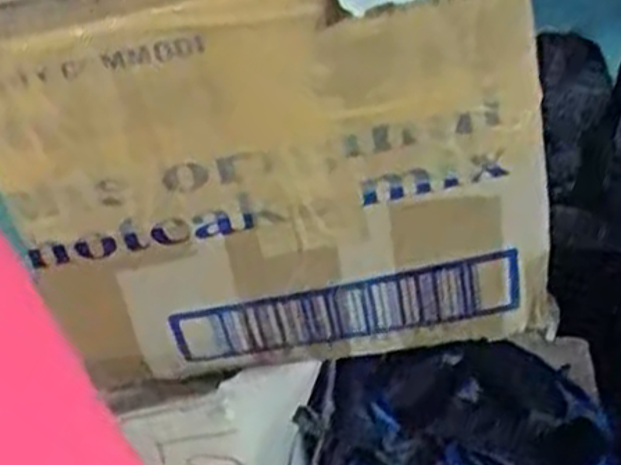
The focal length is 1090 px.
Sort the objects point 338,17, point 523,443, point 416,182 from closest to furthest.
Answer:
1. point 338,17
2. point 416,182
3. point 523,443

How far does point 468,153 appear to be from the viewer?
0.46 metres

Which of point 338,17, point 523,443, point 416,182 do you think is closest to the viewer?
point 338,17

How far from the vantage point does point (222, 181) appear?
45.5 cm

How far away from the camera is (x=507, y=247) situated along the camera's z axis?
19.13 inches

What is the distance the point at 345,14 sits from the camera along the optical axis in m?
0.41

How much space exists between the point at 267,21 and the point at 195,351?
17.4 centimetres

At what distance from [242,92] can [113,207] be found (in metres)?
0.08

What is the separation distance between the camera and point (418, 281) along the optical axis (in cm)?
49.8

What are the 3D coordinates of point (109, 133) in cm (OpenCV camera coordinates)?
(-8.2, -4.0, 43.8)

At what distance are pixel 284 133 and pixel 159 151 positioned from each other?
0.170 ft

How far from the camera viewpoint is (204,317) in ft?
1.64

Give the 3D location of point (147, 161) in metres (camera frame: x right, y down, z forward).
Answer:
(-0.067, -0.029, 0.446)

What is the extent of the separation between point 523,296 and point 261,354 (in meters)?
0.12

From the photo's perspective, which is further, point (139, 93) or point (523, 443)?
point (523, 443)

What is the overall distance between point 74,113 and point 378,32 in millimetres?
125

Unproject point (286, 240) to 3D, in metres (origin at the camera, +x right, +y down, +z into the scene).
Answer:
(-0.010, 0.004, 0.475)

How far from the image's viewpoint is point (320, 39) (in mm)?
422

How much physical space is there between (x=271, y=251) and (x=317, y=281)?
26 mm

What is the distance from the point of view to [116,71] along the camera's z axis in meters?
0.42

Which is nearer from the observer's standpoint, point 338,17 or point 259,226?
point 338,17

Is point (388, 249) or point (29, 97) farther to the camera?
point (388, 249)

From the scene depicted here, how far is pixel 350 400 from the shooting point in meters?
0.56
